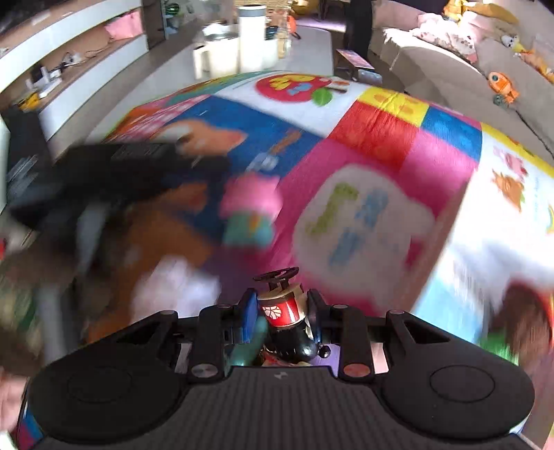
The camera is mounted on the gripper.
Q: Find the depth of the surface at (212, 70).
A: around 54.8 cm
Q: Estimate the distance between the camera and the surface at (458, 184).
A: around 25.7 cm
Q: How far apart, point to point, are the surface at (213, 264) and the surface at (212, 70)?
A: around 57.5 cm
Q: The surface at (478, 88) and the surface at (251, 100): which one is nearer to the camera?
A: the surface at (251, 100)
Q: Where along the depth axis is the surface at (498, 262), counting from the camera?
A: around 20.0 cm
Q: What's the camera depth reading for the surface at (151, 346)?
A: around 6.2 cm
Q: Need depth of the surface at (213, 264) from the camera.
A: around 20.1 cm
